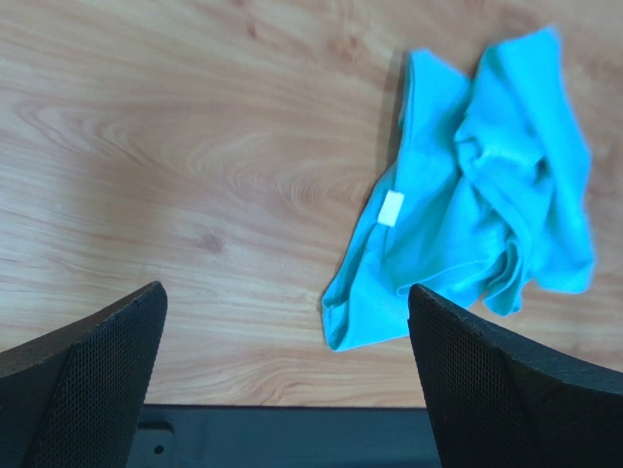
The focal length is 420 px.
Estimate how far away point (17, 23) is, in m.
0.221
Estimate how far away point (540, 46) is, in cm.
34.3
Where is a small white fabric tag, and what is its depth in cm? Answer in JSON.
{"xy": [390, 208], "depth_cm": 32.2}
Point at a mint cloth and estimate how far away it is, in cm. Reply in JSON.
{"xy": [488, 171], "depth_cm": 33.0}
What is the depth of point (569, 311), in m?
0.474
